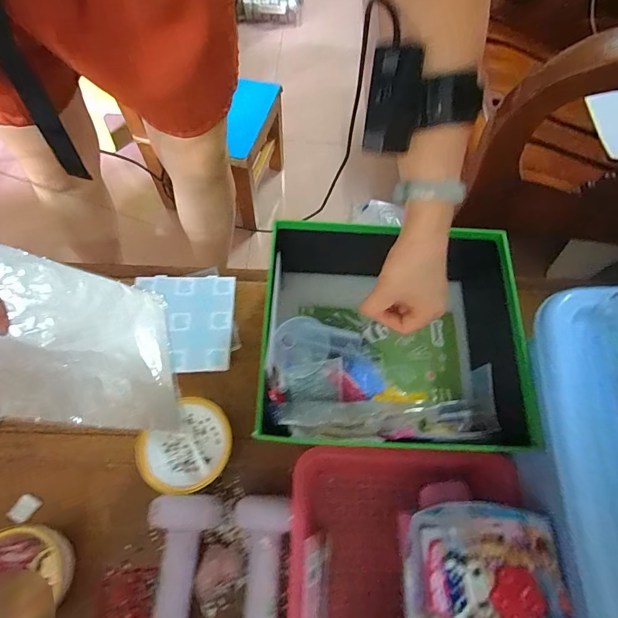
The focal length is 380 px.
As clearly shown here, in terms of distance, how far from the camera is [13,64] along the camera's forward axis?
1.203ft

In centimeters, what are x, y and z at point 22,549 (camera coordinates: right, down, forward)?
(-30.1, 25.3, 39.5)

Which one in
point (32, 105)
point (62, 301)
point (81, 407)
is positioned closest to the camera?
point (81, 407)

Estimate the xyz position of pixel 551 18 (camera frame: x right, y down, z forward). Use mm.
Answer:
(620, -742, 962)

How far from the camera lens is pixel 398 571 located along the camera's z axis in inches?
17.33

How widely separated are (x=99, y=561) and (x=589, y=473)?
0.50 m

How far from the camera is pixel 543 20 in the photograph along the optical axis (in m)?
0.97

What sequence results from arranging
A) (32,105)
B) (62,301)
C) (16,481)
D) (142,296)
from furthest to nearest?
(16,481), (32,105), (142,296), (62,301)

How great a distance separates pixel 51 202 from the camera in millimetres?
603

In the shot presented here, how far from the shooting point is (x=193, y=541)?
399 mm

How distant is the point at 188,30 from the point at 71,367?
14.20 inches

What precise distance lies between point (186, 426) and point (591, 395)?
1.394 feet

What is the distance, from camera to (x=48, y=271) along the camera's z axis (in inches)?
12.06

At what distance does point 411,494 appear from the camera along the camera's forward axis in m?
0.45

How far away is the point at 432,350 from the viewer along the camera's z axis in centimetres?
51.8

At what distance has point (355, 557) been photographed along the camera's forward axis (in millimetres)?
447

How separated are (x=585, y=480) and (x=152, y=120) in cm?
56.8

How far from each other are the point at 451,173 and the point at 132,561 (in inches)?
20.41

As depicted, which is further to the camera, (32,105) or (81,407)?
(32,105)

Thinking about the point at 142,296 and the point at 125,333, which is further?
the point at 142,296

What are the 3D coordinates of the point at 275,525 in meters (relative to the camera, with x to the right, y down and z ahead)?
(-0.034, 0.224, 0.391)

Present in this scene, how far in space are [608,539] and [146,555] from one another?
0.45 m
